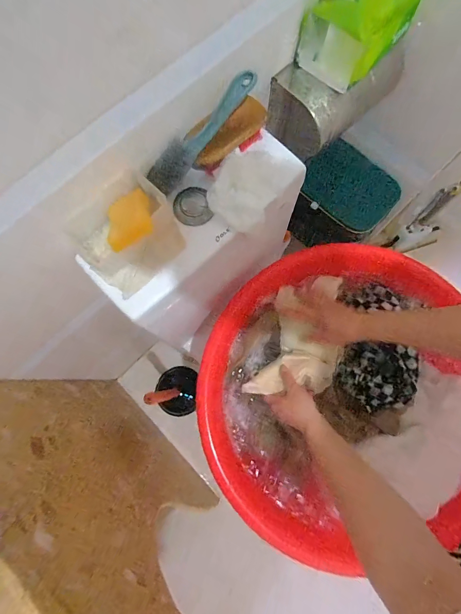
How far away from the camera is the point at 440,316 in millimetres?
424

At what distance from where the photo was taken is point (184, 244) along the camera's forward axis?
0.447m

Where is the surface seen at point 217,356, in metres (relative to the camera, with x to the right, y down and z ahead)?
(-0.024, 0.092, 0.582)

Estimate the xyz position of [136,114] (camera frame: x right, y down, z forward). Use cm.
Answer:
(-11.8, -24.1, 39.5)

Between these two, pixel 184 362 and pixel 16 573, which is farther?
pixel 184 362

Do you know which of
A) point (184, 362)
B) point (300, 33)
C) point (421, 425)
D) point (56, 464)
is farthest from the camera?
point (184, 362)

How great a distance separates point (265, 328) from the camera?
597mm

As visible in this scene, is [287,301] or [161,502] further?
[161,502]

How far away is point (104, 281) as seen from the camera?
426 millimetres

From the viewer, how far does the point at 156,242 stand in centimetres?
43.8

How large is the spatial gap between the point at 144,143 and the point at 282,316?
363 millimetres

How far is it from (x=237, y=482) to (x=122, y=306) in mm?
353

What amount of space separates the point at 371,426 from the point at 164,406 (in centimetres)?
72.8

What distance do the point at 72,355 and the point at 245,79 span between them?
3.063 ft

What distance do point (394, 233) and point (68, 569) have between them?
1041 mm

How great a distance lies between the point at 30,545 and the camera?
1.143 ft

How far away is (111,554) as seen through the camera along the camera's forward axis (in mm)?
453

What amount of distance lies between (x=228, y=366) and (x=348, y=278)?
11.39 inches

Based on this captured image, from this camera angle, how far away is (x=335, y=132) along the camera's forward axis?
518 millimetres

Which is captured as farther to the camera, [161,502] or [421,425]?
[161,502]

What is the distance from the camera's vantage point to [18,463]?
17.55 inches

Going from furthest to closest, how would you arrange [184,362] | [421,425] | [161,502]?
[184,362] > [161,502] > [421,425]

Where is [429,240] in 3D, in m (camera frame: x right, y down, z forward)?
(0.655, -0.217, 1.037)
